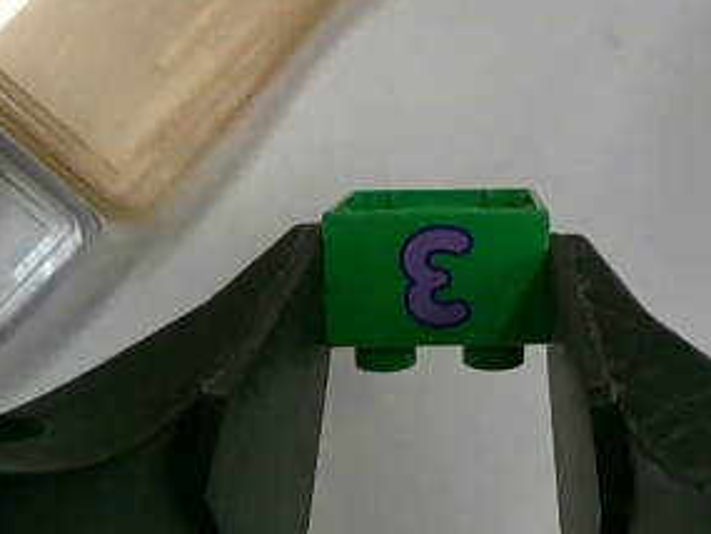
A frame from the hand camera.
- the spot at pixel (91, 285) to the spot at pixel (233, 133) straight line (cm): 5.8
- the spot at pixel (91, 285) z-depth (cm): 28.5
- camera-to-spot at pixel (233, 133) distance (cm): 29.2
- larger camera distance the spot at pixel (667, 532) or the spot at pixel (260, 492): spot at pixel (260, 492)
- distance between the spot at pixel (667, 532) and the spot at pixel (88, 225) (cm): 24.8
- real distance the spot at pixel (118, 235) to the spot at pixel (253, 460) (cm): 19.5
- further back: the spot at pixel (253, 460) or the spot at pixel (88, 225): spot at pixel (88, 225)
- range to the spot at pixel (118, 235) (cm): 28.5
